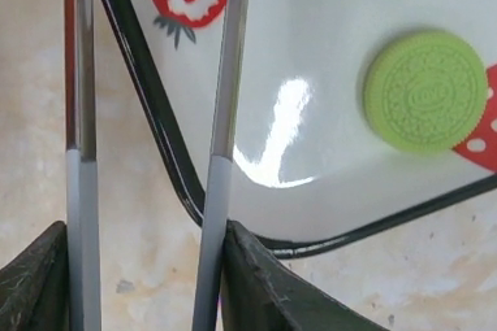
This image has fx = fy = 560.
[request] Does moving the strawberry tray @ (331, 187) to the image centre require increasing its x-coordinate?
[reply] no
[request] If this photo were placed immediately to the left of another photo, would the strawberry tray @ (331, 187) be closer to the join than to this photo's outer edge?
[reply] yes
